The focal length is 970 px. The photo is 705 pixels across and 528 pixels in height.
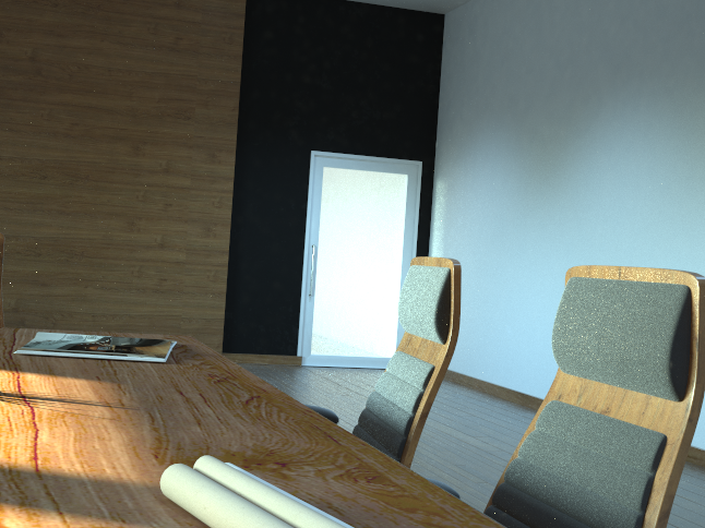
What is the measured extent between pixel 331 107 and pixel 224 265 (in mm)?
1941

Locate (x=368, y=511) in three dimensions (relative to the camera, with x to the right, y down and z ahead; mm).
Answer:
(19, 301, 1185)

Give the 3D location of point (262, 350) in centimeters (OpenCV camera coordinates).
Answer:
(-89, 86, 957)

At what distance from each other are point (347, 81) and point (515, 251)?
2670 millimetres

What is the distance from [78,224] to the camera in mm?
8860

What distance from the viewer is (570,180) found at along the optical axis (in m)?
7.60

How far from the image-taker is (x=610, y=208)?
7.07 m

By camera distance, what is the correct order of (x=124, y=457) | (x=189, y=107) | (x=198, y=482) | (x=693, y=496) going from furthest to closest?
(x=189, y=107), (x=693, y=496), (x=124, y=457), (x=198, y=482)

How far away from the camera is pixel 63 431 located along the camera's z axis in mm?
1521

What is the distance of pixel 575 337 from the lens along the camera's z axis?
1.79m

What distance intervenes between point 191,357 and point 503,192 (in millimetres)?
6262

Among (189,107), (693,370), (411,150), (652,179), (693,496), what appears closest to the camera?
(693,370)

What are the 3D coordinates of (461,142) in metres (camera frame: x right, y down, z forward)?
(1.06, -1.19, 9.53)

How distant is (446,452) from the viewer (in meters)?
5.78

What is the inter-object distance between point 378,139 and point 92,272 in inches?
125

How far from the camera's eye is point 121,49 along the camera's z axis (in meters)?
8.95

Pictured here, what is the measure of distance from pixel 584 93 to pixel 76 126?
4.53 meters

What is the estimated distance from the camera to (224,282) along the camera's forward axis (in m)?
9.32

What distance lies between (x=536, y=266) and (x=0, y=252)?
17.3 feet

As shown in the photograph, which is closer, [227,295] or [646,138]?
[646,138]

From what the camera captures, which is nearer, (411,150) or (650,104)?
(650,104)

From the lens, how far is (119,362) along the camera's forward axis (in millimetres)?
2453
